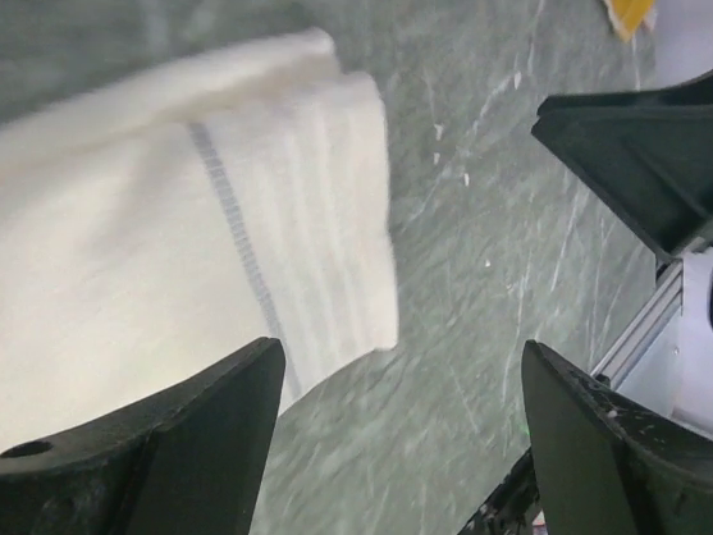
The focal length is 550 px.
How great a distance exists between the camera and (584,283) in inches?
18.73

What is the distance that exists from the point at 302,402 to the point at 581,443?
22.8 centimetres

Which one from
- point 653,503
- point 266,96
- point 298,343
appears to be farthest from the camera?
point 298,343

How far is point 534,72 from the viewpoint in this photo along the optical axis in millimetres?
355

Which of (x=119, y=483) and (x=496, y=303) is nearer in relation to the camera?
(x=119, y=483)

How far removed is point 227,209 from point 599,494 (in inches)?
6.72

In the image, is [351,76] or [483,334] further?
[483,334]

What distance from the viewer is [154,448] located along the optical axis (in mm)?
82

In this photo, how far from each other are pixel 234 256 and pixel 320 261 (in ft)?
0.148

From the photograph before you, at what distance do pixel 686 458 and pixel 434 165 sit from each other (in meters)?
0.268

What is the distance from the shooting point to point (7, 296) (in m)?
0.184

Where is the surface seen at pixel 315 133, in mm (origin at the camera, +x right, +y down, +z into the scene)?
(-16, -54, 228)

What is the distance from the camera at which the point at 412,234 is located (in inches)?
12.72

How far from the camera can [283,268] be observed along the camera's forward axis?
243 mm

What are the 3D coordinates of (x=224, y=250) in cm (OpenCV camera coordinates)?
(-5.0, -0.7, 22.2)

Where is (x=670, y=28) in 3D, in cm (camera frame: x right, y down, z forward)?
(27.6, -21.1, 45.9)

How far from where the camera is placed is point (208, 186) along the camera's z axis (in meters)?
0.209

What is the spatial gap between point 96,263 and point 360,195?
0.372ft

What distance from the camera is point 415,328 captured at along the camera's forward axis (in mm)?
346

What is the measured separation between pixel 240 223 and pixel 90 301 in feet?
0.191

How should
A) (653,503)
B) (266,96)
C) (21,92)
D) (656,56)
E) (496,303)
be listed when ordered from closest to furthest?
(653,503), (21,92), (266,96), (496,303), (656,56)

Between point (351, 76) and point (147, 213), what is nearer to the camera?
point (147, 213)

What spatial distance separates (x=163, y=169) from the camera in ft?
0.659
